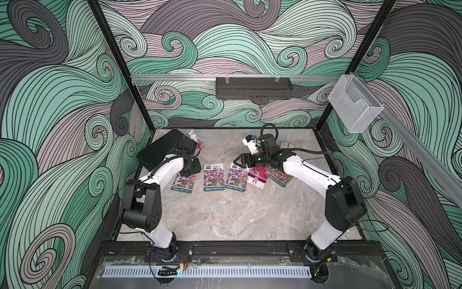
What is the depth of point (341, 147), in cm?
103.5
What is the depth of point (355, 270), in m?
0.708
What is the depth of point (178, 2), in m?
0.739
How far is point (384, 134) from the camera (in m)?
0.755
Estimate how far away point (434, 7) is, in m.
0.570
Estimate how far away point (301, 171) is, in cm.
56.2
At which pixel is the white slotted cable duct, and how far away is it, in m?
(127, 272), 0.711 m
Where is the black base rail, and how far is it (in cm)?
(107, 252), 75.5 cm
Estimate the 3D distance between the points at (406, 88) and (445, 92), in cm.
12.8
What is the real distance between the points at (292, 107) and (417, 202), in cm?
73.5
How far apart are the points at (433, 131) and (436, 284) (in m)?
0.500
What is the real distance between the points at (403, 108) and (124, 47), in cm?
124.7
